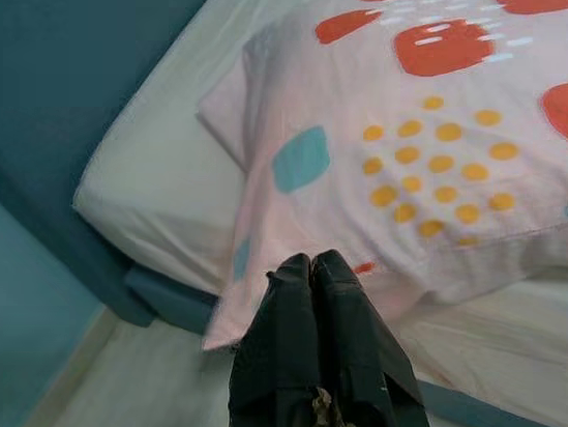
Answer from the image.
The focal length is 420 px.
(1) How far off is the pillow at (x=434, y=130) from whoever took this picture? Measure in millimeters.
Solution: 286
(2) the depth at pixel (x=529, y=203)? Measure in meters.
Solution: 0.264
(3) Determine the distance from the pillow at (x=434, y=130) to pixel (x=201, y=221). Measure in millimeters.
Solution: 224
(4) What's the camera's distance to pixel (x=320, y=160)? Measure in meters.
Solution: 0.314
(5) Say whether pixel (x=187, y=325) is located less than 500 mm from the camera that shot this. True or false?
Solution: false
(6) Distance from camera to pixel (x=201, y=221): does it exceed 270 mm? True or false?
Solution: true
